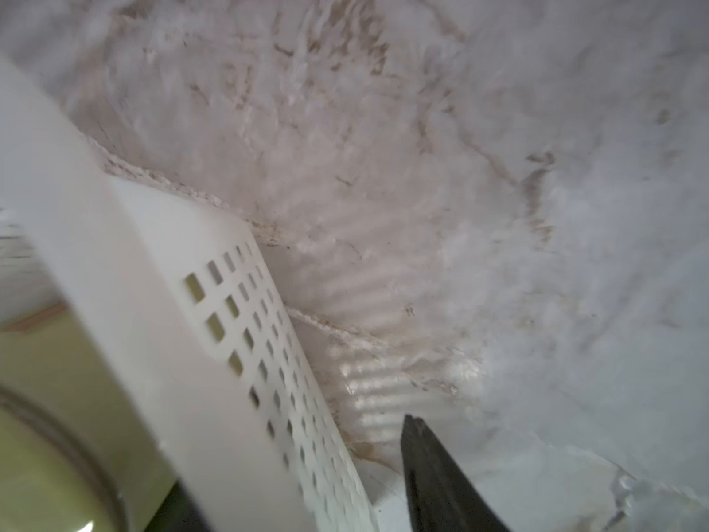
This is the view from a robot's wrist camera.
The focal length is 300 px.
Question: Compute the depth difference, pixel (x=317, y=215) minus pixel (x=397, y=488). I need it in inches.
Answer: -1.7 in.

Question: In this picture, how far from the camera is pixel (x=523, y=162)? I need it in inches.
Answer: 4.8 in.

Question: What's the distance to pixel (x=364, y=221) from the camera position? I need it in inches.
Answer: 5.3 in.

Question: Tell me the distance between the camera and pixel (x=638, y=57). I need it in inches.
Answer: 4.2 in.

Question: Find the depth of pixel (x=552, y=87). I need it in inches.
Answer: 4.4 in.

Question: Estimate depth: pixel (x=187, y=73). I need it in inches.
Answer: 5.0 in.

